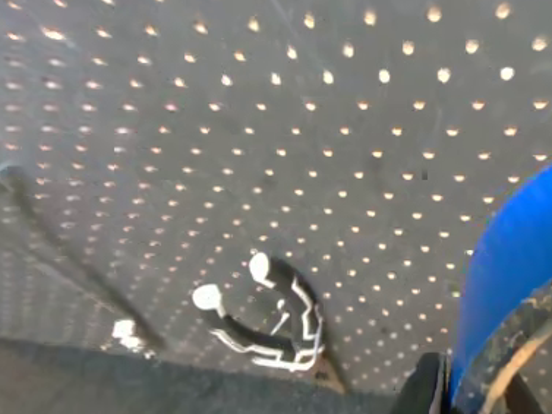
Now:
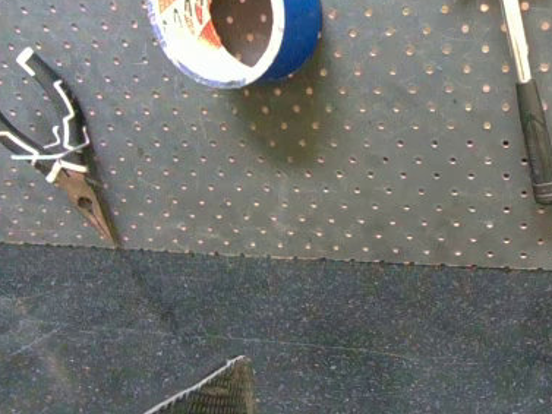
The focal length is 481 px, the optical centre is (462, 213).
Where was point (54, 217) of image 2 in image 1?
hidden
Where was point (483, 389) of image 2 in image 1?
out of view
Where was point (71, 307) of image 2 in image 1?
out of view
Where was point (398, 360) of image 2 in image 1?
out of view
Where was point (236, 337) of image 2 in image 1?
out of view
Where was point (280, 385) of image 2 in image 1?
out of view
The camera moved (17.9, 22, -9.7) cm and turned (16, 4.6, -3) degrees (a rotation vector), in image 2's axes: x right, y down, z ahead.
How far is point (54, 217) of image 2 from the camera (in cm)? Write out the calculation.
Same point in image 1: hidden, so can't triangulate
Depth ≈ 44.0 cm
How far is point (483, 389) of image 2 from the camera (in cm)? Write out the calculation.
Same point in image 1: out of view, so can't triangulate
Depth ≈ 28.2 cm
